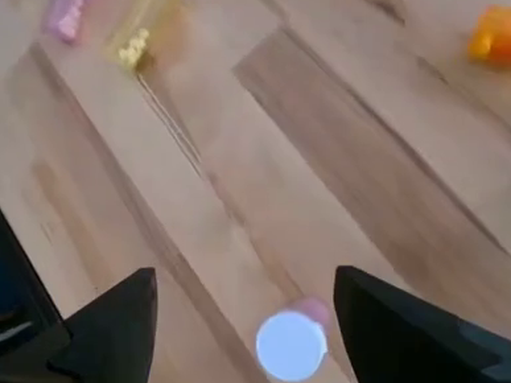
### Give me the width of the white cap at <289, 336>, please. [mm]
26 mm

